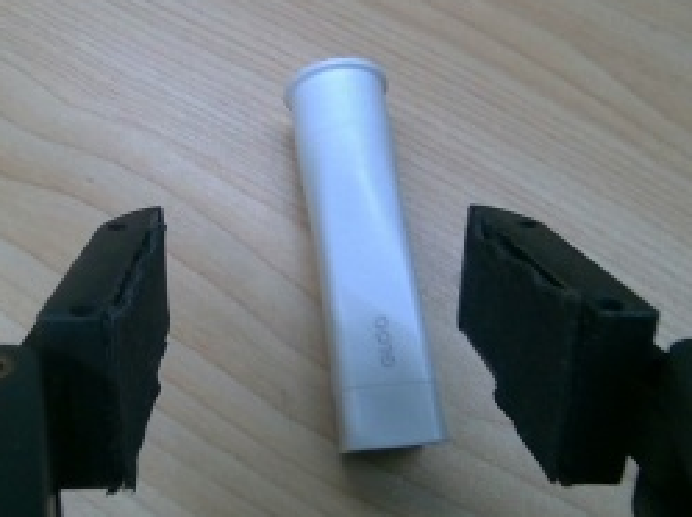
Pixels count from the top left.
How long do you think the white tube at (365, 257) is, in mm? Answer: I'd put the white tube at (365, 257) at 88 mm.
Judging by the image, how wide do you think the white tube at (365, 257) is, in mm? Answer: It's about 20 mm across.
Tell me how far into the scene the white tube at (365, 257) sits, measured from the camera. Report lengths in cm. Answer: About 13.0 cm from the camera.
